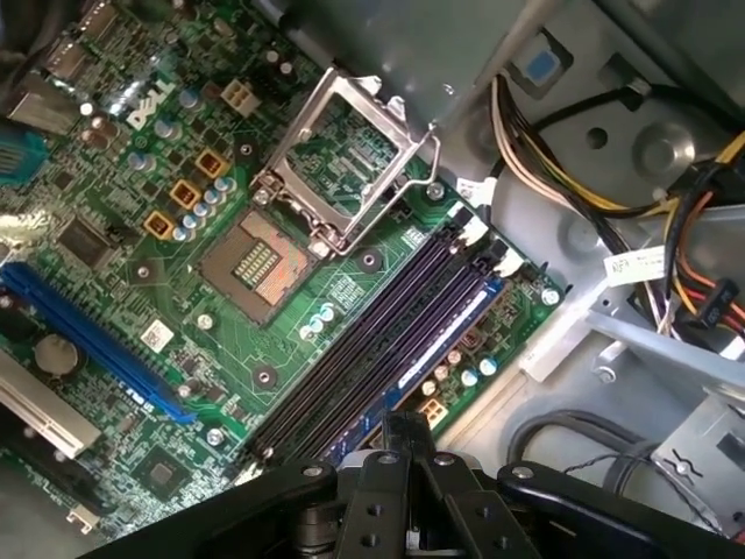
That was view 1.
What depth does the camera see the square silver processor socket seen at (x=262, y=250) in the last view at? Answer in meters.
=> 0.213
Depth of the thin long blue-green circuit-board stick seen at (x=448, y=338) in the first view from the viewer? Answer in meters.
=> 0.186
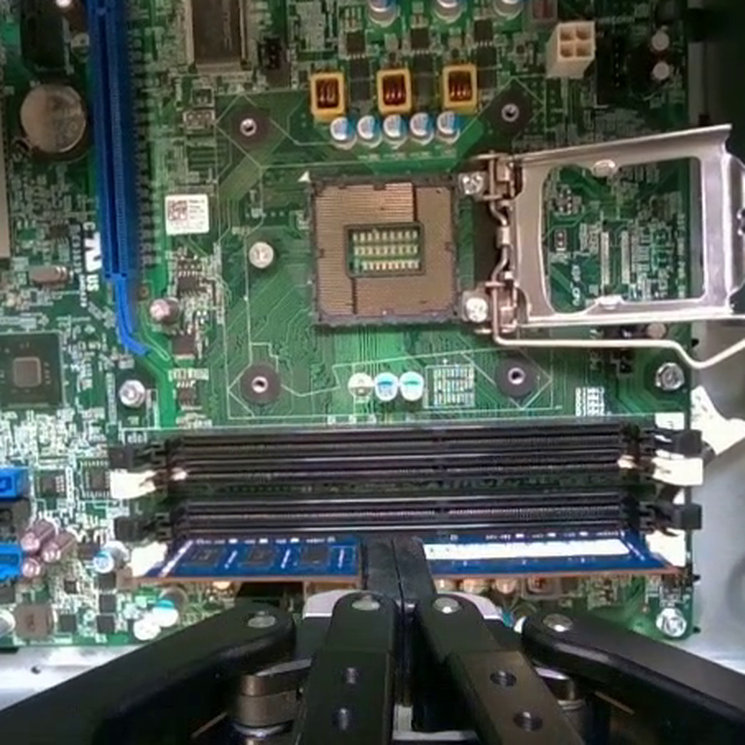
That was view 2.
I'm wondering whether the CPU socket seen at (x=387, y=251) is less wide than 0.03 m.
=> nope
